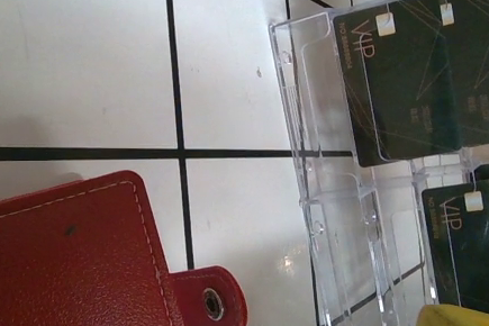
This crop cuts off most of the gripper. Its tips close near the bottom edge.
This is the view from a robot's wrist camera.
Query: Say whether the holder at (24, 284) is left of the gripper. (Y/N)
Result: Y.
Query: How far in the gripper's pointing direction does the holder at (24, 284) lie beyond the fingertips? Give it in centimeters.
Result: 0.9
